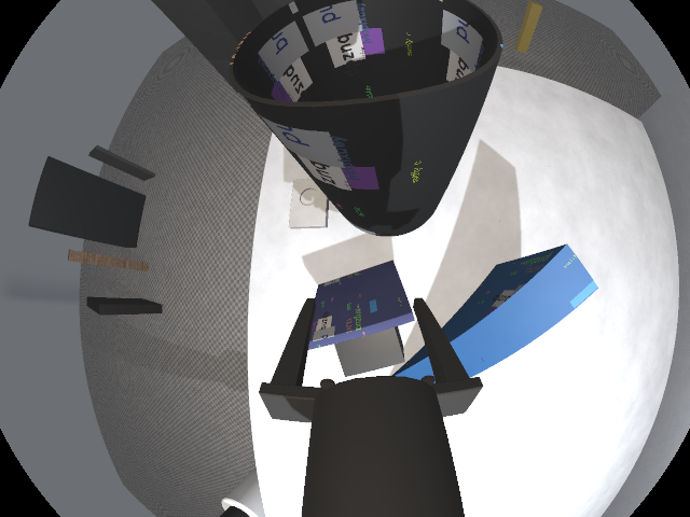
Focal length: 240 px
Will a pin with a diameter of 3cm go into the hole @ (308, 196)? No
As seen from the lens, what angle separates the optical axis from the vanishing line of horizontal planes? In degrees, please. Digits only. 76
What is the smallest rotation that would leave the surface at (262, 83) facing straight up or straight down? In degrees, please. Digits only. 90
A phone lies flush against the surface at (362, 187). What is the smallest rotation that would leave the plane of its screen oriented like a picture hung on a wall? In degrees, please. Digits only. 0
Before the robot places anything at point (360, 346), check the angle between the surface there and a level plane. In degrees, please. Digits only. 0
